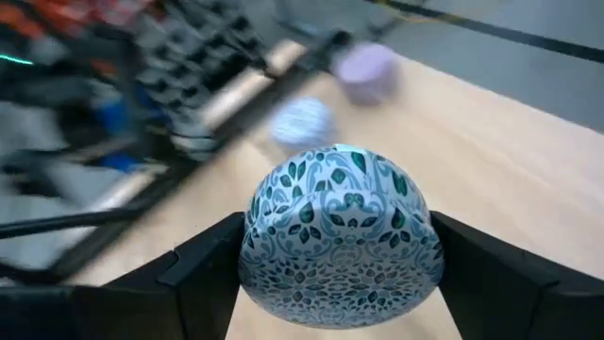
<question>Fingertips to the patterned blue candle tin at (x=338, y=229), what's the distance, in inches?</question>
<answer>approximately 1.3 inches</answer>
